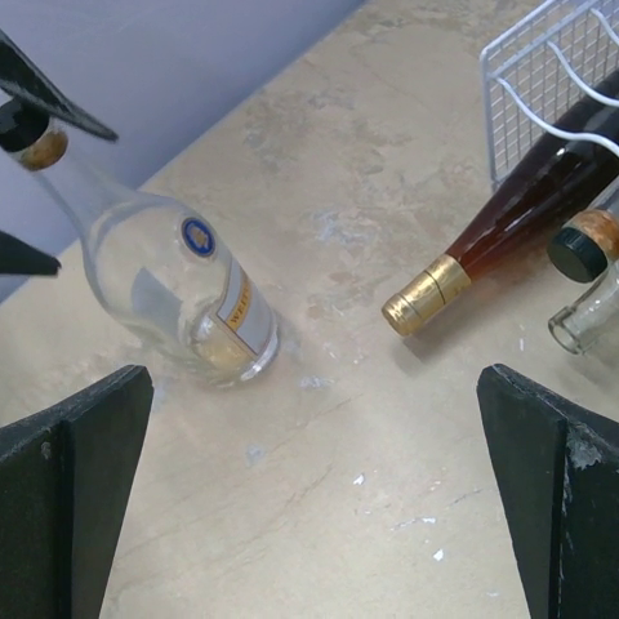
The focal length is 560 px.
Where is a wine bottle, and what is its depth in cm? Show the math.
Position in the image: (170, 284)
Edges: (87, 282), (170, 199)
Apparent size = √((170 − 87)² + (282 − 199)²) = 117 px
True size ≈ 7.3 cm
Distance = focal length × true size ÷ apparent size = 560 × 7.3 ÷ 117 = 34.9 cm
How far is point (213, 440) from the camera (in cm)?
44.0
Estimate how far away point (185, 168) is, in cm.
61.3
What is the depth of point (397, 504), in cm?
37.6
